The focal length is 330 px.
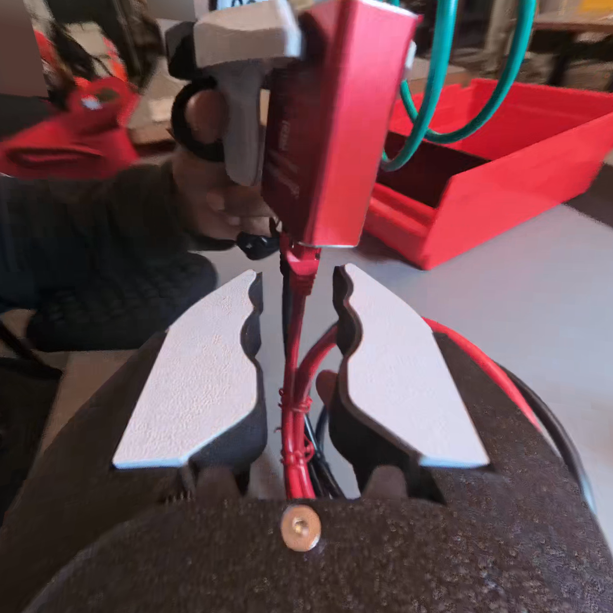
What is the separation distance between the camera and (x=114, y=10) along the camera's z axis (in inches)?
99.70

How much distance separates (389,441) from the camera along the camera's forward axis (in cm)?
6.7

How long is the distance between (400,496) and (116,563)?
0.044 meters

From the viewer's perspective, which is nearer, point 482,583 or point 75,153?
point 482,583

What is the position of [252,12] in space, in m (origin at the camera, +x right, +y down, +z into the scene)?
(-0.016, -0.085, 0.093)

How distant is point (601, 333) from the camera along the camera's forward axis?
263mm

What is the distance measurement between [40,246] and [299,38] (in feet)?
1.026

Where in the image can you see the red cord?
(293,370)

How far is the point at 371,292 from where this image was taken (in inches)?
4.33

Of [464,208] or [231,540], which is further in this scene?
[464,208]

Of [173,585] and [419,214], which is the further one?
[419,214]

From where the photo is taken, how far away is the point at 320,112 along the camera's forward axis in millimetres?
91

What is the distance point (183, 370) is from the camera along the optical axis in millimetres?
82

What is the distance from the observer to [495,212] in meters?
0.324

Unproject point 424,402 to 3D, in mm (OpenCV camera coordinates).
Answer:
(26, 21, 75)

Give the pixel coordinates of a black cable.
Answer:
[565, 447]

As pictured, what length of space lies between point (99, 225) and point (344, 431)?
29.0 cm

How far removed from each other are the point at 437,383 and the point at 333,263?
289mm

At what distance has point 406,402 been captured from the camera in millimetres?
74

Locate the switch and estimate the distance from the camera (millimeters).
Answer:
[334, 121], 89 millimeters

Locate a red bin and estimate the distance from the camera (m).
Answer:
(505, 190), 0.306 m
